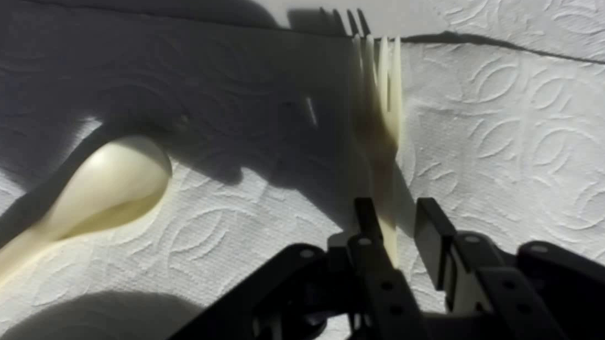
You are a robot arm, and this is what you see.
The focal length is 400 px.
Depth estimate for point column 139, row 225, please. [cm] 17.9
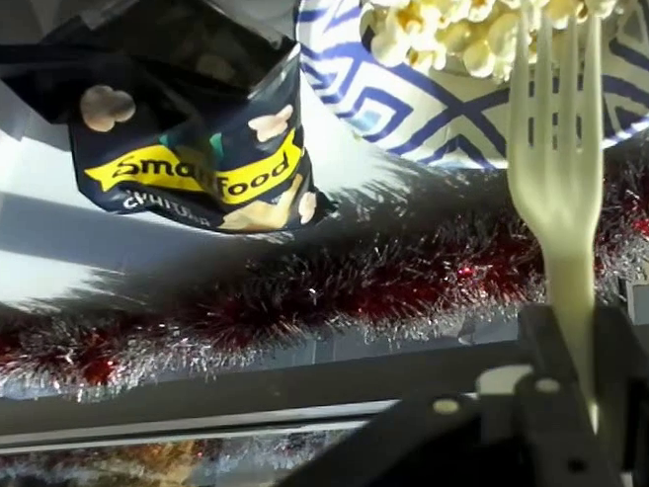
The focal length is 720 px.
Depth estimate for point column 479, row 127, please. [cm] 29.2
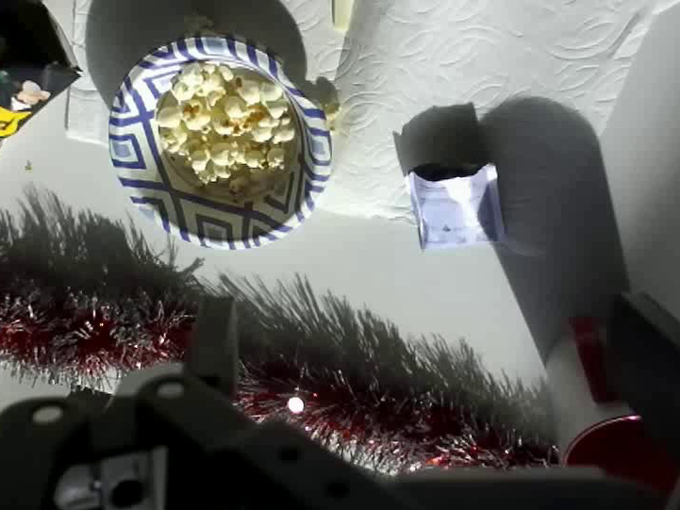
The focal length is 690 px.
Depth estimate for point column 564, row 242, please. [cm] 50.8
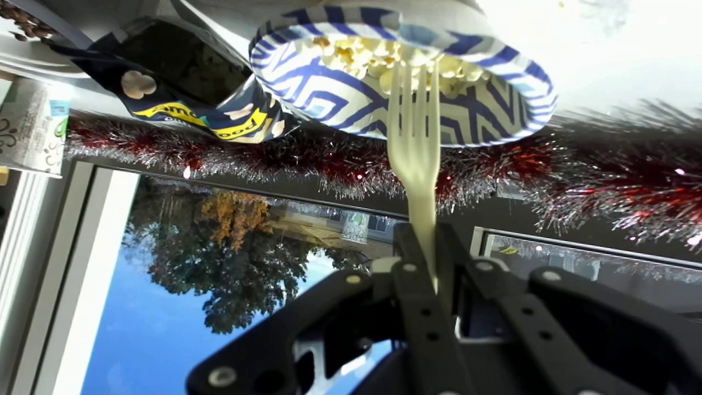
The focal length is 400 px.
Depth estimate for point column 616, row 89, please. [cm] 22.4
